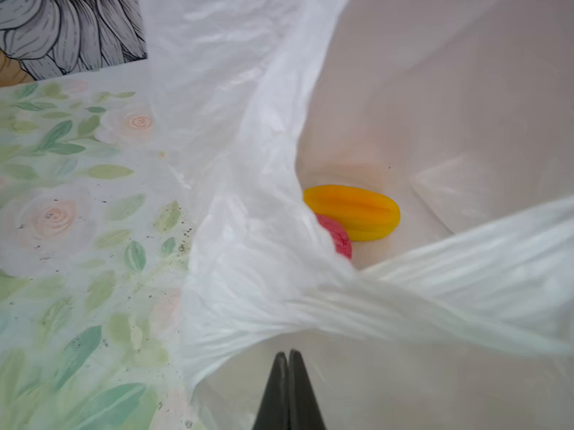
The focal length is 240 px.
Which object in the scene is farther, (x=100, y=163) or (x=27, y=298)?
(x=100, y=163)

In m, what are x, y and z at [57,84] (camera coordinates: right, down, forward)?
(-0.377, -0.202, 0.410)

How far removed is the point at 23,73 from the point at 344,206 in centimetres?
58.7

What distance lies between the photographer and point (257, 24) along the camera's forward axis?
3.66 inches

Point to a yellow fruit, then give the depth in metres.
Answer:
[353, 212], 0.256 metres

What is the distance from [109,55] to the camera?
0.489 metres

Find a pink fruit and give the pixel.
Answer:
[337, 238]

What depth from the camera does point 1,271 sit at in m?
0.228

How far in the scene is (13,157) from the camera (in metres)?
0.310

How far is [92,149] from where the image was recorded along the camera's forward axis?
0.332 meters

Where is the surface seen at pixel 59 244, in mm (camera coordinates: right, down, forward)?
(-236, 28, 250)

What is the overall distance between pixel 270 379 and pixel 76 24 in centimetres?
62.6

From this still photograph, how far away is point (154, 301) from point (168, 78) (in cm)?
19.2

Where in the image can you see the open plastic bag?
(248, 178)

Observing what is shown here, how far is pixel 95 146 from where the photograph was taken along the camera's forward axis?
0.336 m

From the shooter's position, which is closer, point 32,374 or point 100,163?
point 32,374

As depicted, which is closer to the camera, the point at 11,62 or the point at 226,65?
the point at 226,65

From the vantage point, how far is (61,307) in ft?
0.705

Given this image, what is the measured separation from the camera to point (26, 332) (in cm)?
20.1

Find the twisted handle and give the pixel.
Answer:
(472, 275)

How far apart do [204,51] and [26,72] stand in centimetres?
56.1
